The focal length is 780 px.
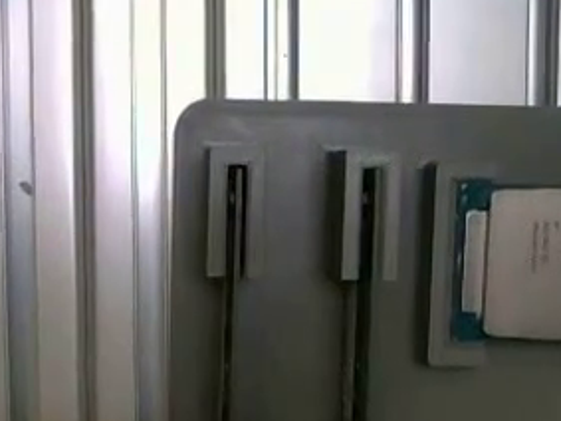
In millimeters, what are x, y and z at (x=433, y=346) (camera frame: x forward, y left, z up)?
(230, -43, -39)

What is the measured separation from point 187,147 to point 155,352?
64 millimetres

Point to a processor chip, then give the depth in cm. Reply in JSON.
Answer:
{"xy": [550, 261], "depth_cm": 23.1}

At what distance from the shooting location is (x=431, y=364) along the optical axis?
0.231 metres

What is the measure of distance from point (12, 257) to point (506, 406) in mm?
156

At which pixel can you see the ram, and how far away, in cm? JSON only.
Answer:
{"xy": [226, 392], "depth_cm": 23.1}

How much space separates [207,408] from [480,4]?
0.480ft

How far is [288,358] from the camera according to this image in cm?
23.5

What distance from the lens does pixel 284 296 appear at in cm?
23.5

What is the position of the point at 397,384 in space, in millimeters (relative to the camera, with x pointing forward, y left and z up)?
(240, -34, -52)

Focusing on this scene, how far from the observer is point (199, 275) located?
0.232 meters

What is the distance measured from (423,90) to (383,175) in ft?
0.149

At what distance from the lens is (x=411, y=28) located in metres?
0.247

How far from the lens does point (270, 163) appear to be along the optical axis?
23.4 centimetres

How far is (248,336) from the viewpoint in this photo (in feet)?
0.765

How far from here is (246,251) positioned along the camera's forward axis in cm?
21.0
